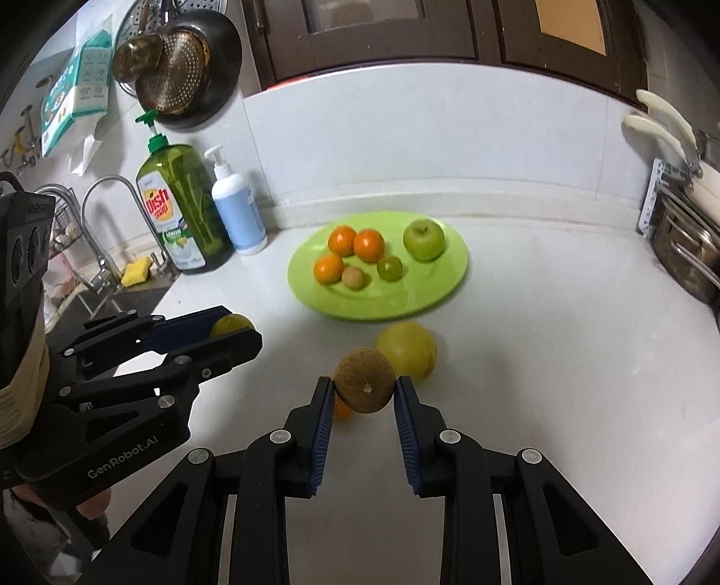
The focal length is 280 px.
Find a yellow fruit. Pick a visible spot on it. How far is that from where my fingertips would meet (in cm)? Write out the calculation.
Where the fingertips would meet: pixel (366, 385), depth ≈ 12.9 cm
Yellow fruit: pixel (408, 346), depth ≈ 20.1 cm
Ahead = object depth − fingertip depth = 20.1 − 12.9 = 7.2 cm
Right of the fingertips ≈ 3.2 cm
Down from the fingertips ≈ -1.0 cm
Distance = √(ahead² + right² + down²) = √(7.2² + 3.2² + (-1.0)²) = 7.9 cm
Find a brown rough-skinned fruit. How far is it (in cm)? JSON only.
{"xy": [363, 376], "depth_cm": 11.1}
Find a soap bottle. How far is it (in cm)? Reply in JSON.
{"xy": [233, 198], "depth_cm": 35.0}
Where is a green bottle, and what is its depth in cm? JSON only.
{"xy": [173, 179], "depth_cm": 29.8}
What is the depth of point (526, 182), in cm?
36.2
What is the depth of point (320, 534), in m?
0.145
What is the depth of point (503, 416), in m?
0.188
